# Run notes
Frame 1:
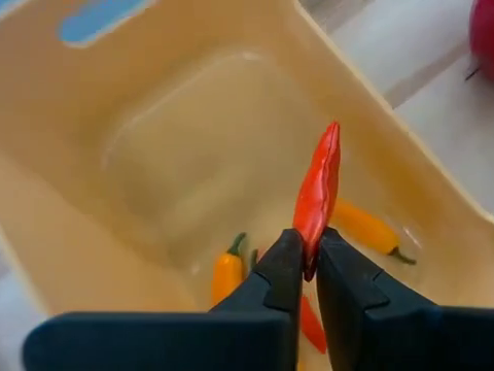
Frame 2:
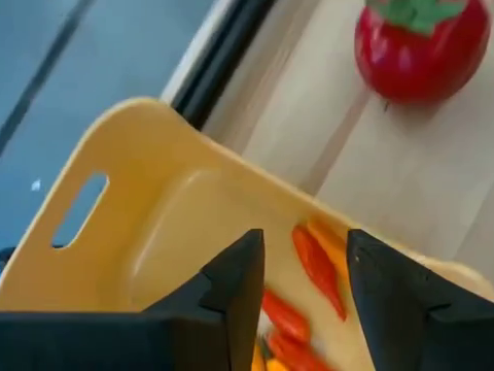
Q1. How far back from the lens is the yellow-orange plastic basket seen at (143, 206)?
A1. About 22.2 cm.

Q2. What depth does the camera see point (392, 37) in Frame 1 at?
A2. About 19.3 cm.

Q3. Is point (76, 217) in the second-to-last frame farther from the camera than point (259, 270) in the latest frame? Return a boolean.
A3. True

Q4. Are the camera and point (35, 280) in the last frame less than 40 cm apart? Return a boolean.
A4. True

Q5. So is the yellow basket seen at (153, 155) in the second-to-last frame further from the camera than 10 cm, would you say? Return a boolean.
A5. True

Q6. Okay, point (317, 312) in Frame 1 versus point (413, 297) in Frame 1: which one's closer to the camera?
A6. Point (413, 297) in Frame 1.

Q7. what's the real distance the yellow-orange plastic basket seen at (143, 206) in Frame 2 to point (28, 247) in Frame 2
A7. About 6.6 cm.

